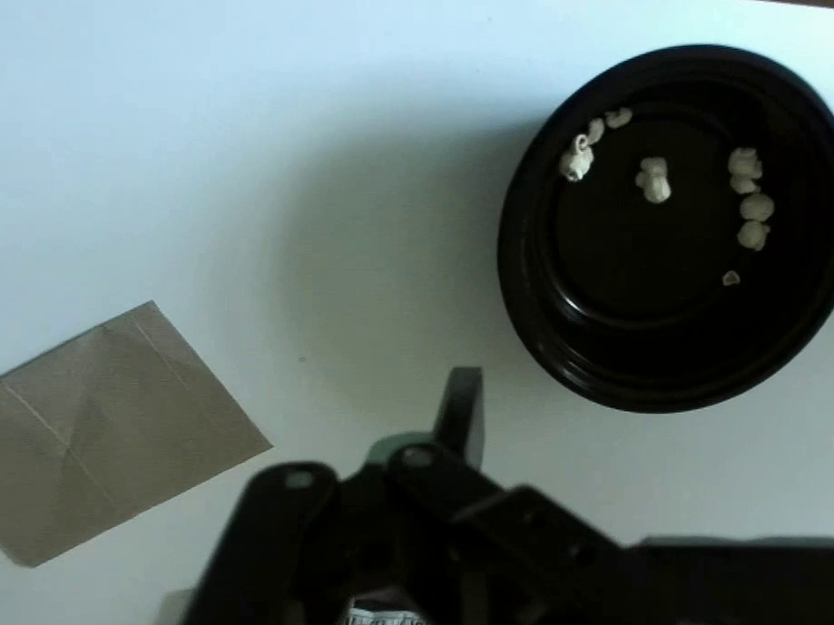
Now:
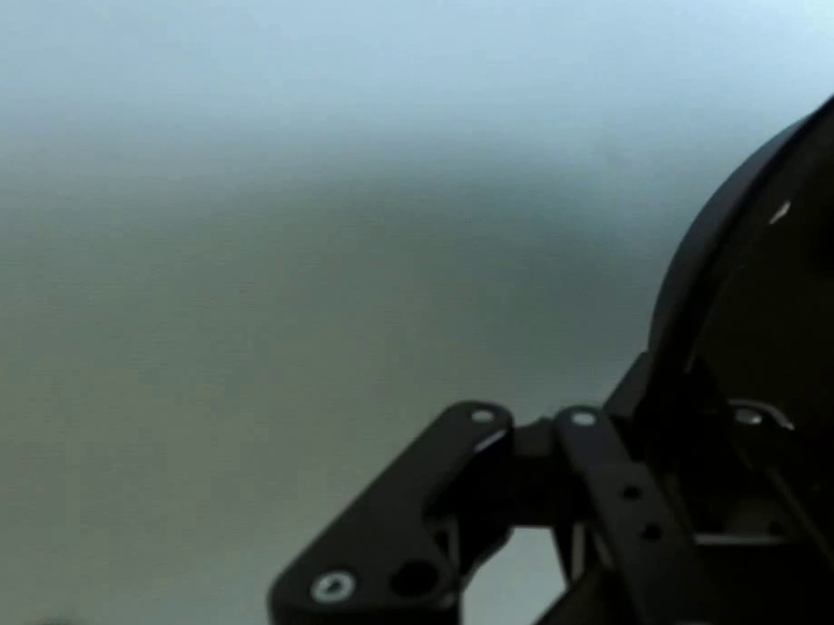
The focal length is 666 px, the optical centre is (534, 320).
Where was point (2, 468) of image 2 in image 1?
[437, 404]
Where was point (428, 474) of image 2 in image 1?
on the gripper
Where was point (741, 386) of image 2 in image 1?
moved
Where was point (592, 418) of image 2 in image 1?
on the gripper
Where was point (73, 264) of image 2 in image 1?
[470, 303]
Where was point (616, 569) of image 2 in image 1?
on the gripper
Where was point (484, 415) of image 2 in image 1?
on the gripper
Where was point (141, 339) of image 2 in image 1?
[498, 337]
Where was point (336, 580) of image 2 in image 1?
on the gripper
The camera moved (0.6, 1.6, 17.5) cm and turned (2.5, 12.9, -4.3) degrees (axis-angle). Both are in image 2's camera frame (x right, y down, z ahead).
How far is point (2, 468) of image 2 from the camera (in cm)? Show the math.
Match in image 1: (437, 404)
Lens distortion: small
Corrected for the turn = (437, 404) rotated by (-2.5, -12.9, 4.3) degrees = (267, 426)
Disparity in x = 267 − 2 = 265 px
Pixels from centre = 267 − 534 = -267 px
Depth = (focal length × move right − pixels from centre × move ahead) ÷ disparity = (666 × 0.6 − (-267) × 17.5) ÷ 265 = (399.6 − (-4672.5)) ÷ 265 = 5072.1 ÷ 265 = 19.1 cm
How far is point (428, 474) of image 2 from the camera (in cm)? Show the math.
Match in image 1: it moves with the camera, so can't triangulate
Estimated depth ≈ 10.8 cm
